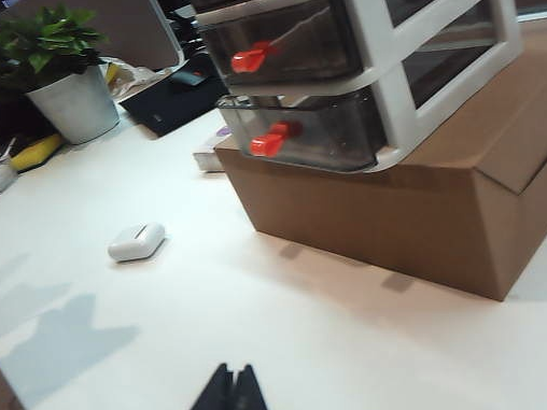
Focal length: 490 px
How far is the earphone case near column 138, row 242 from me, looking through this camera? A rough figure will do.
=> It's about 19 in away.
From the camera's point of view, how much farther is pixel column 144, row 104 than pixel column 501, row 216? A rough figure will do.
=> 30 in farther.
Say which is nearer to the lens: pixel column 458, row 151 or pixel column 115, row 135.
=> Looks like pixel column 458, row 151.
